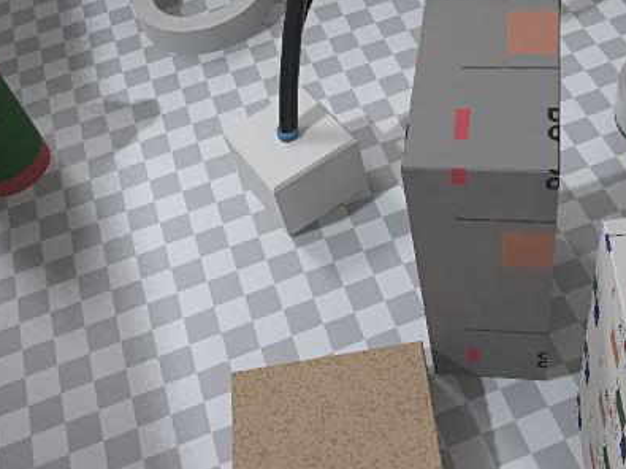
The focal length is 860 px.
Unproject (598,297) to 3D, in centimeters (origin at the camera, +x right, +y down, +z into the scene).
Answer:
(11.3, 2.5, 33.2)

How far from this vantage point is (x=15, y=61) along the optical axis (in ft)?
2.28

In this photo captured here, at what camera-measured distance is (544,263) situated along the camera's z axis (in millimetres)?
365

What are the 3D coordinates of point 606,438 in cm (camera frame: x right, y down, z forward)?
(12.0, 8.4, 34.8)

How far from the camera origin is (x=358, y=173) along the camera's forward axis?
1.776 ft

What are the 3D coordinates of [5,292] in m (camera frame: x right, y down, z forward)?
(-0.193, 0.036, 0.564)

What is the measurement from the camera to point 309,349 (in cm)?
49.9

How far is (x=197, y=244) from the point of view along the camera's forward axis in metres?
0.56

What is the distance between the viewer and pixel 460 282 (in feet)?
1.28

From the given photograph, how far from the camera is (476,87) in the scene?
34.3 cm

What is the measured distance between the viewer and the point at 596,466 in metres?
0.39

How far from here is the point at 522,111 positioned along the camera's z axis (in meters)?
0.33
